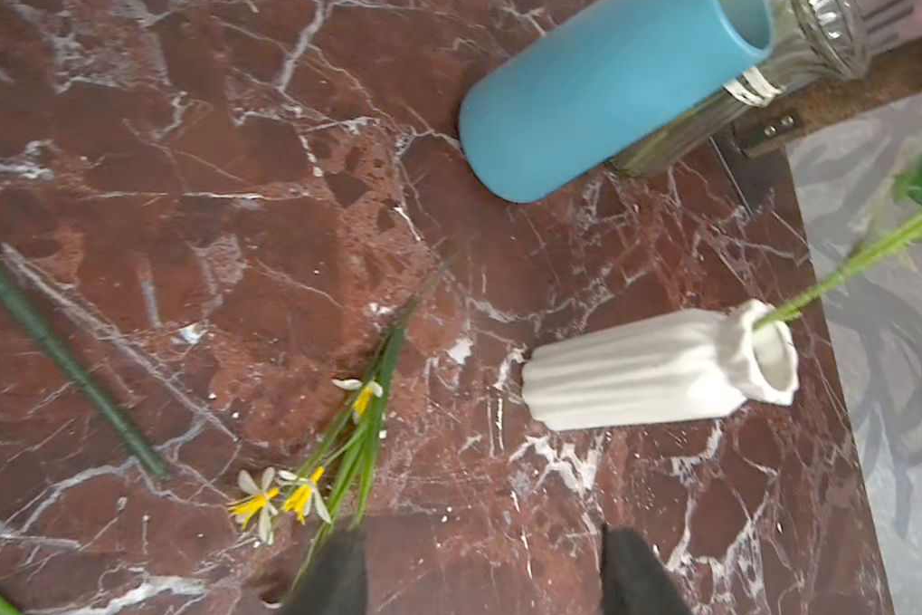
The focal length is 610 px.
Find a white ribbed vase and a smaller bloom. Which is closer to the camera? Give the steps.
White ribbed vase: at (679, 365), depth ≈ 34.4 cm
Smaller bloom: at (262, 489), depth ≈ 30.6 cm
Compare the depths: 30.6 < 34.4
Closer: smaller bloom
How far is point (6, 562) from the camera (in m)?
0.26
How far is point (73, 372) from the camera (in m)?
0.29
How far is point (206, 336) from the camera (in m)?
0.33
